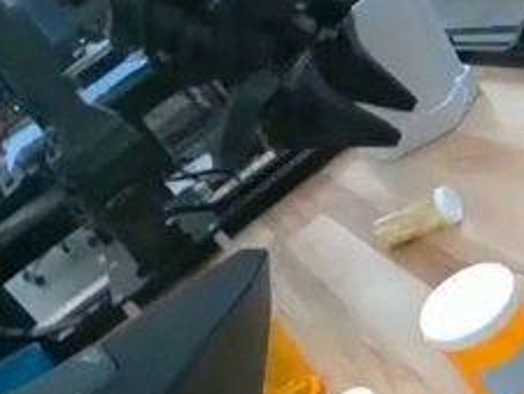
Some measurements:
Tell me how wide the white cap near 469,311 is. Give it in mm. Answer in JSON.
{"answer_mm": 44}
